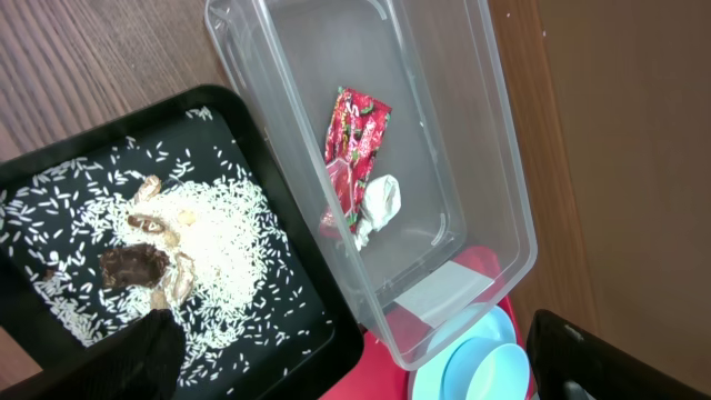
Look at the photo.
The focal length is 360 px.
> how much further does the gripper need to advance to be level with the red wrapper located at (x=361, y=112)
26.5 centimetres
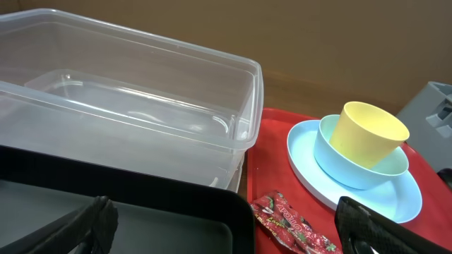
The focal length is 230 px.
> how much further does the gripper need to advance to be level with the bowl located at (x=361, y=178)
15.6 centimetres
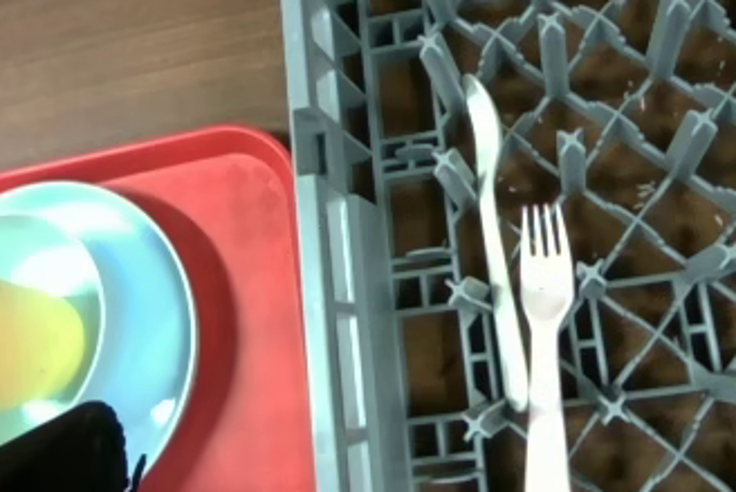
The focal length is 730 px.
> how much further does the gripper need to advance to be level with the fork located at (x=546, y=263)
21.9 centimetres
